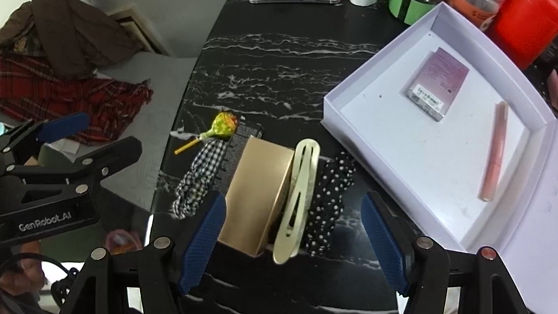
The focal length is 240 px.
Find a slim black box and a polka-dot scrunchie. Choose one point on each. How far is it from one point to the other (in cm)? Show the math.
Slim black box: pixel (236, 159), depth ≈ 22.6 cm
Polka-dot scrunchie: pixel (329, 202), depth ≈ 19.8 cm
Offset in the image plane ≈ 9.3 cm
Depth offset = 22.6 - 19.8 = 2.8 cm
Distance = sqrt(offset in the image plane^2 + depth offset^2) = sqrt(9.3^2 + 2.8^2) = 9.7 cm
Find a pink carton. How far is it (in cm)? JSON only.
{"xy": [439, 82], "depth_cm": 23.0}
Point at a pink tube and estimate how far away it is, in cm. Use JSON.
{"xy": [494, 152], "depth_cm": 20.3}
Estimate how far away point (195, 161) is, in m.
0.22
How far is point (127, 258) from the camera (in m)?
0.06
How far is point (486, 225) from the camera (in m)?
0.18
